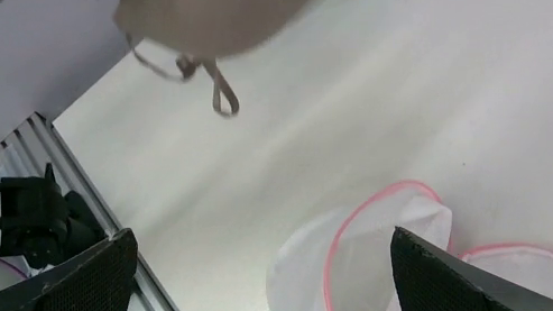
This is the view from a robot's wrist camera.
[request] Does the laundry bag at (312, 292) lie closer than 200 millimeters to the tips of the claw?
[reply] no
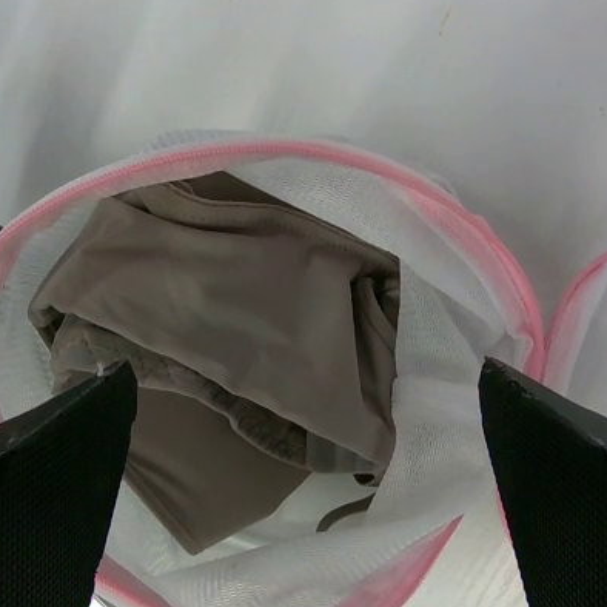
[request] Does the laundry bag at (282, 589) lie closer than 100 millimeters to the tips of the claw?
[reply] yes
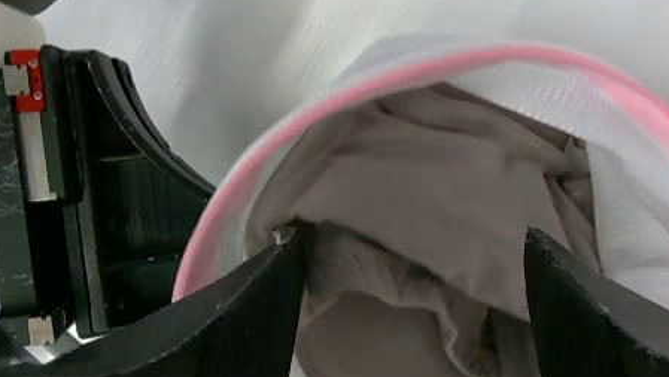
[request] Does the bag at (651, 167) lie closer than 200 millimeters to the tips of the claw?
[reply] yes
